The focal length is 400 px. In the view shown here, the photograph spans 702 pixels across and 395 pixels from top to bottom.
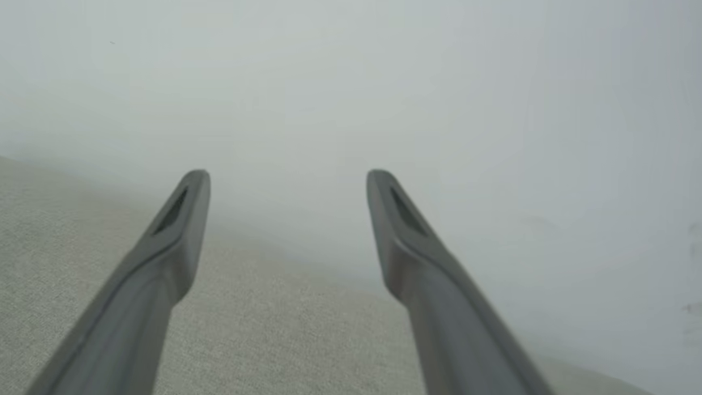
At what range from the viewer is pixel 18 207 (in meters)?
0.394

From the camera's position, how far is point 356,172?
0.548m

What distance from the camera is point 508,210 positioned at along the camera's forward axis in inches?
20.90

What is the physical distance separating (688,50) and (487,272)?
324 millimetres

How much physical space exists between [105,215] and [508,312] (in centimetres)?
53.3

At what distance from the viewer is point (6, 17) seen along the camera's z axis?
22.89 inches

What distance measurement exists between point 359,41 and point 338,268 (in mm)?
328

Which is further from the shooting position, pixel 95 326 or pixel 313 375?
pixel 313 375

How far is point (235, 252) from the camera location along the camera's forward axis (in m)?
0.435

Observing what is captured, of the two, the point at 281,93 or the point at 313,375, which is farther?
the point at 281,93

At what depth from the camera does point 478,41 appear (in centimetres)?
45.9

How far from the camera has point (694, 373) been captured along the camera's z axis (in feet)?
1.843

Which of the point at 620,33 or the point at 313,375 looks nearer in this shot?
the point at 313,375

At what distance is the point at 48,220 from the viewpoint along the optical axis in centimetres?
39.1

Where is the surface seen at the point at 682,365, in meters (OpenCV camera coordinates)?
(0.406, 0.206, 0.561)

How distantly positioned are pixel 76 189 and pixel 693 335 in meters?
0.788

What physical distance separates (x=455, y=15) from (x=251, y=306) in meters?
0.381

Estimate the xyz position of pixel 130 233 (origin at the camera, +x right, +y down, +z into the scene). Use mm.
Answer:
(-242, 41, 409)

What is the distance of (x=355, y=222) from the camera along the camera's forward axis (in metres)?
0.579

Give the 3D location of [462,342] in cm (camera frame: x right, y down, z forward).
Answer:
(1.8, 2.4, 7.1)

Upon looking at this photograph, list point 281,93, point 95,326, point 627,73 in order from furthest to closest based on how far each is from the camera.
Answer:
point 281,93
point 627,73
point 95,326

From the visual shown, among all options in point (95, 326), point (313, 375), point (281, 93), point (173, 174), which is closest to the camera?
point (95, 326)
